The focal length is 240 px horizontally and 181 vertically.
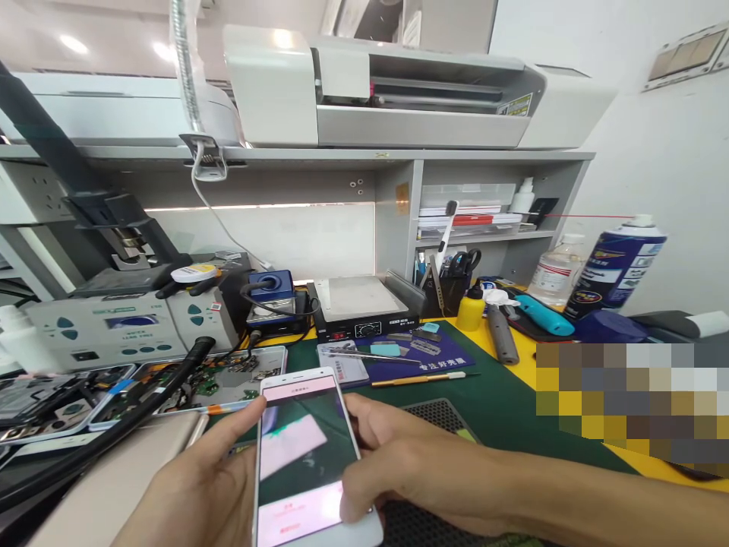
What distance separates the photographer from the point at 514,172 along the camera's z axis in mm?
492

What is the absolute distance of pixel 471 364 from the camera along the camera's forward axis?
32.4 centimetres

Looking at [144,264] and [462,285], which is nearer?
[144,264]

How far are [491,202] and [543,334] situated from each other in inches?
11.58

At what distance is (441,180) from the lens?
0.475 metres

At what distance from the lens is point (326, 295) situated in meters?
0.426

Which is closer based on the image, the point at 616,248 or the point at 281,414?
the point at 281,414

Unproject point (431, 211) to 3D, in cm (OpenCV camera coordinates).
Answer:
(10.9, -13.4, 40.4)

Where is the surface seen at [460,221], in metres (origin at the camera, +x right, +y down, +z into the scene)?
(0.160, -0.115, 0.412)

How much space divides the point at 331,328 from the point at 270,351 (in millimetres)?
94

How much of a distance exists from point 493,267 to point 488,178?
0.280m

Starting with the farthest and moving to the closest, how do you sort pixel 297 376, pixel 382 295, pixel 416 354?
pixel 382 295 → pixel 416 354 → pixel 297 376

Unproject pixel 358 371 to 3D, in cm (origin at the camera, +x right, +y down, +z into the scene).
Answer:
(-0.8, 16.3, 30.2)

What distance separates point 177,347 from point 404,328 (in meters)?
0.318

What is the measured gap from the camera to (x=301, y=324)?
37.7 cm

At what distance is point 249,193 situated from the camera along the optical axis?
0.466 meters

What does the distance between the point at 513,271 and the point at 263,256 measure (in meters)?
0.594

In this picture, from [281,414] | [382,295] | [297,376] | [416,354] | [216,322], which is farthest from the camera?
[382,295]

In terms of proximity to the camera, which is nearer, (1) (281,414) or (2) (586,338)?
(1) (281,414)

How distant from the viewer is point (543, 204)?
490mm

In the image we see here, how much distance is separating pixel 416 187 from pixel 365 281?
0.243 meters

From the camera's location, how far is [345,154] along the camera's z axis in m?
0.328

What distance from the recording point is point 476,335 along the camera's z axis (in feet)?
1.267
